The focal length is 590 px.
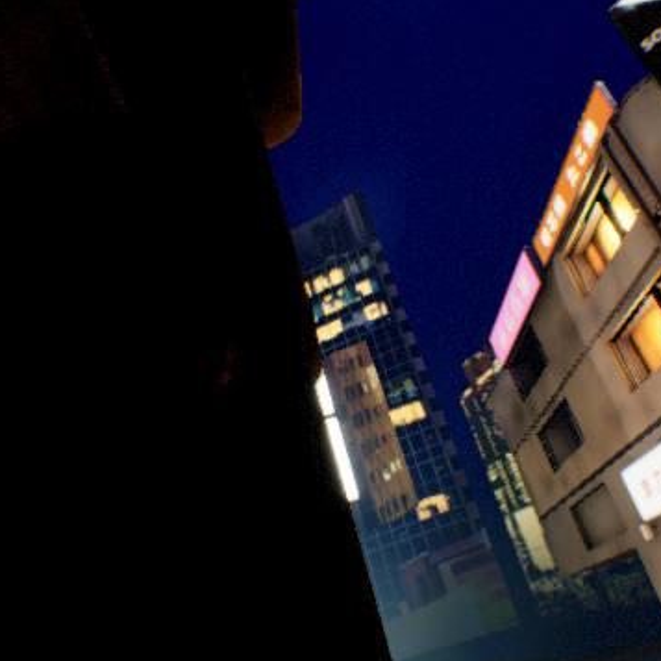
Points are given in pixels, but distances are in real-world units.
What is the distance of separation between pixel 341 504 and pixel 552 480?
21013 millimetres

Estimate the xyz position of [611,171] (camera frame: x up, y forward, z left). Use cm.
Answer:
(357, 1376, -649)

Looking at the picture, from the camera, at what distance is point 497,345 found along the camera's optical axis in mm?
24227

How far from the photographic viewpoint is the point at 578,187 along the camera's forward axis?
15711mm

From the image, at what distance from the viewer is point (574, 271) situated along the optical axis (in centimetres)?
1766

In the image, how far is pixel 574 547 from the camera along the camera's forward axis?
70.4 ft

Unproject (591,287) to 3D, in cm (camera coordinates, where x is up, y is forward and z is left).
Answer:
(116, 1734, -771)

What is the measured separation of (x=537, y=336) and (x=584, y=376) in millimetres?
3011

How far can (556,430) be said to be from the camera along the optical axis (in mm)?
22732

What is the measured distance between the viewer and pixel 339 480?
146 inches

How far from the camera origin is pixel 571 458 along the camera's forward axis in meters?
20.1

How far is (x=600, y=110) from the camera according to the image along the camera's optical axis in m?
14.1

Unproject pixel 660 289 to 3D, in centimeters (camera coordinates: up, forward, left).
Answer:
(92, 1432, -806)

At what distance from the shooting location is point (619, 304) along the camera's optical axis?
1523 cm

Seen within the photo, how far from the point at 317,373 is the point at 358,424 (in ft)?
133
